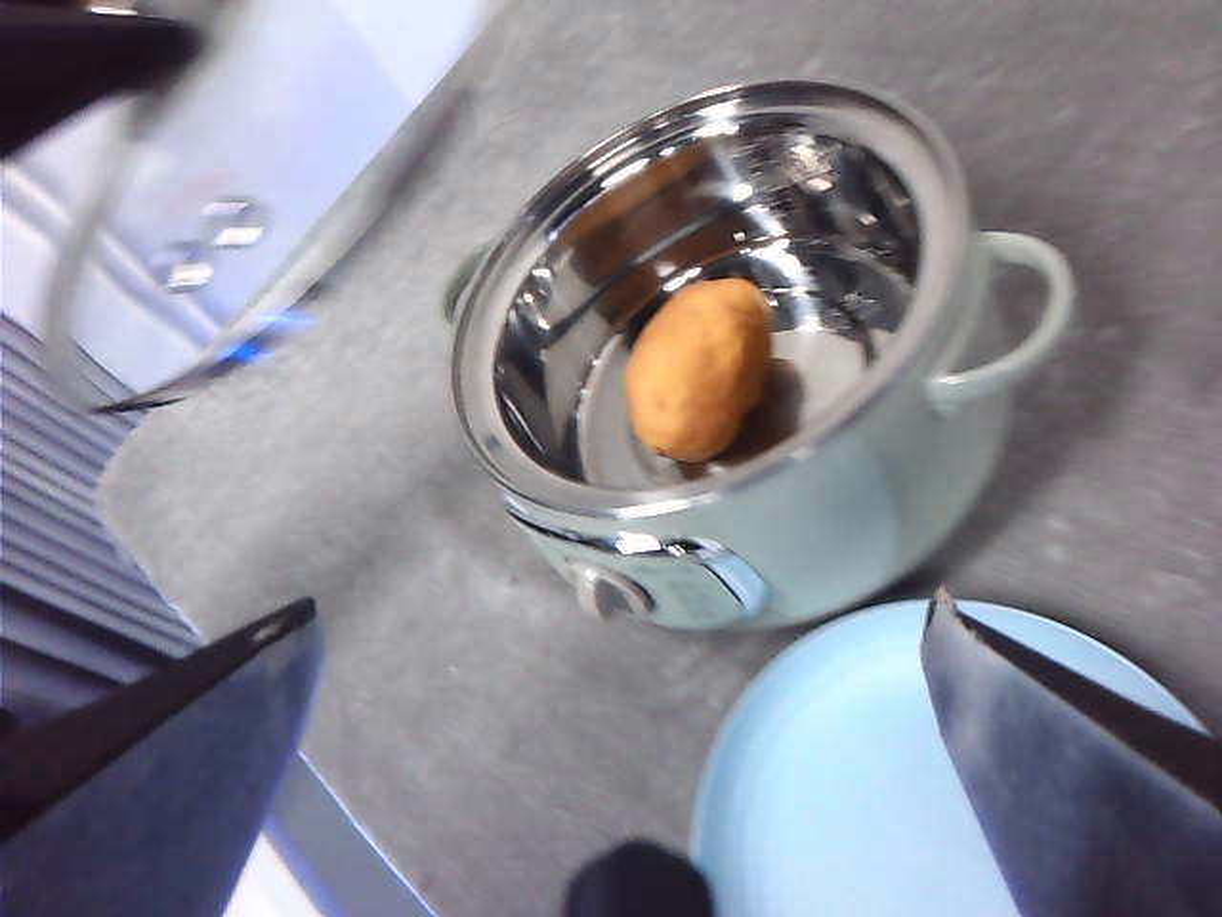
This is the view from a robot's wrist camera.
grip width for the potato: 67 millimeters
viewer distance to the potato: 386 millimeters
